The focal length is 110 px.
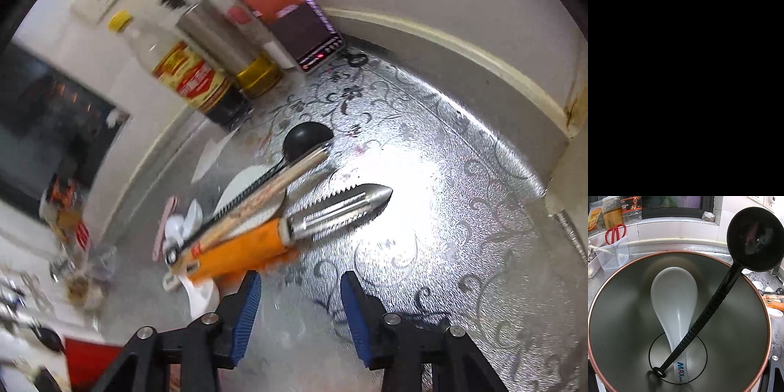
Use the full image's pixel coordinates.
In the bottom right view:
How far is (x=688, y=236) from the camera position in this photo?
358mm

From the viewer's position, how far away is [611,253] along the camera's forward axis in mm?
249

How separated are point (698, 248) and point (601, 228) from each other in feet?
1.327

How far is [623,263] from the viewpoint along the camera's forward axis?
305 millimetres

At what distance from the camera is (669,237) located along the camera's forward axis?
1.148 feet

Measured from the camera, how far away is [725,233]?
1.165ft

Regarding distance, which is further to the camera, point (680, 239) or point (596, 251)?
point (680, 239)

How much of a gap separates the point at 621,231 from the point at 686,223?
0.234m

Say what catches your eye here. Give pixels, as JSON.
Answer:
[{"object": "black ladle", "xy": [756, 240]}, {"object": "white rice spoon", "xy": [674, 296]}, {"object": "wide metal cup", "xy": [611, 322]}]

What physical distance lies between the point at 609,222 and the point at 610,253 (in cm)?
15.8

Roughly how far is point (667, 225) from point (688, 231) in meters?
0.077

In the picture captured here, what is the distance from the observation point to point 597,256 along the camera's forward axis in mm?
238

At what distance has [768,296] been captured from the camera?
225 mm

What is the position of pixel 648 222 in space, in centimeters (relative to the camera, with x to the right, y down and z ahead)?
(-12.3, -25.1, 29.7)

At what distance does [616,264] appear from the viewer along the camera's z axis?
28.0 cm

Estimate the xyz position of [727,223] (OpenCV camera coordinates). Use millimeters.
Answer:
(161, -271, 324)

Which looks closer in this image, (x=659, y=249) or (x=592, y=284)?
(x=592, y=284)
